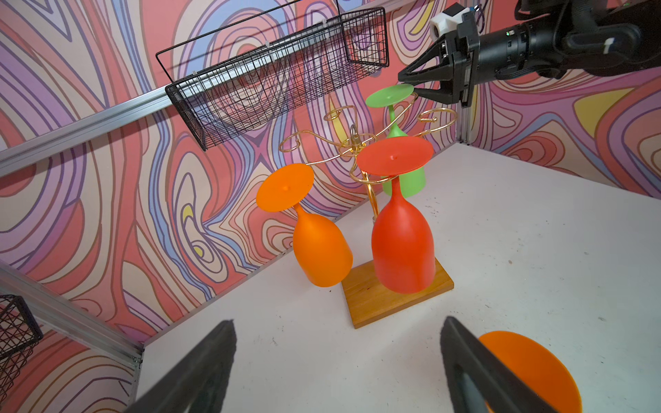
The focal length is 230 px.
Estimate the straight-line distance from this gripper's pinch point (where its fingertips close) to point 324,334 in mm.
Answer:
431

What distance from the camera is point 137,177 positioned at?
0.48m

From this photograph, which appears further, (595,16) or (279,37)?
(279,37)

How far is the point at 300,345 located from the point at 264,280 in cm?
21.3

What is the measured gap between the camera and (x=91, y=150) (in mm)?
432

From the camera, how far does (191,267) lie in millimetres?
606

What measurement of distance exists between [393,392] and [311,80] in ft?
2.05

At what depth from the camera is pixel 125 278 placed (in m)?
0.54

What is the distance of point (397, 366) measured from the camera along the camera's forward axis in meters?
0.40

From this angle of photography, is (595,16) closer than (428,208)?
Yes

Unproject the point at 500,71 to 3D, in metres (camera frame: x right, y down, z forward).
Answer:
(0.229, -0.167, 0.312)

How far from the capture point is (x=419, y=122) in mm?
778

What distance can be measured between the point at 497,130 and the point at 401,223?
0.74 m

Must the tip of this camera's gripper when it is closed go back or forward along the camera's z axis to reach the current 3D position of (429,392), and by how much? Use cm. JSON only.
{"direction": "forward", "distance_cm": 26.4}

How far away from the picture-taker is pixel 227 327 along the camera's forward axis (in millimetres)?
91

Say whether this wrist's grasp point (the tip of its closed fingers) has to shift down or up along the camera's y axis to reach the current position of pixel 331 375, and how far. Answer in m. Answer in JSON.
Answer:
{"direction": "down", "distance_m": 0.243}

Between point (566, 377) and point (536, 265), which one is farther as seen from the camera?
point (536, 265)

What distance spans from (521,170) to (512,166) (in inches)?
1.04

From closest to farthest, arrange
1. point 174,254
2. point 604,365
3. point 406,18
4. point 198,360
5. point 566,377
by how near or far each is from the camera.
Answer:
point 198,360, point 566,377, point 604,365, point 174,254, point 406,18

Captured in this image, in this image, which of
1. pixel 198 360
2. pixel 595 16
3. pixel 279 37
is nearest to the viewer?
pixel 198 360

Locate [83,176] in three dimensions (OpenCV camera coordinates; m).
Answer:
(-0.475, -0.048, 0.440)

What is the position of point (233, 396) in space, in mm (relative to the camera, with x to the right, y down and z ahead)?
(-188, 348, 441)

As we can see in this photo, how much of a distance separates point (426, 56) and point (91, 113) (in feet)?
1.92

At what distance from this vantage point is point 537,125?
657mm

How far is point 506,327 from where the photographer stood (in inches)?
15.47

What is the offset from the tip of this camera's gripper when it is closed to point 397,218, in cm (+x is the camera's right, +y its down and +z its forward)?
(7.5, -3.4, 17.1)

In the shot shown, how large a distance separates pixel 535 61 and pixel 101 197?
76.5cm
